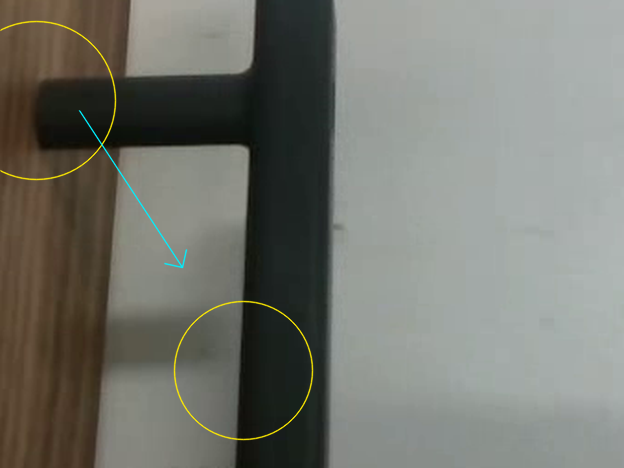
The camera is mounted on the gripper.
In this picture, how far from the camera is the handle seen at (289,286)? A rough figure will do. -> 7in
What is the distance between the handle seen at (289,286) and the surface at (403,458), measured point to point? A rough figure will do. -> 3in
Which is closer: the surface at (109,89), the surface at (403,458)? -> the surface at (109,89)
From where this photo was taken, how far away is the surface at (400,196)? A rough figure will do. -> 11in
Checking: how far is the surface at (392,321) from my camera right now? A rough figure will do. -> 10in
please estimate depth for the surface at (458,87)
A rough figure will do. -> 11in
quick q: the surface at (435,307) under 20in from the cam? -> yes
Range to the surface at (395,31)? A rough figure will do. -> 11in
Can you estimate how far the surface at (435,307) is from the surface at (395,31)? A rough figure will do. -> 3in
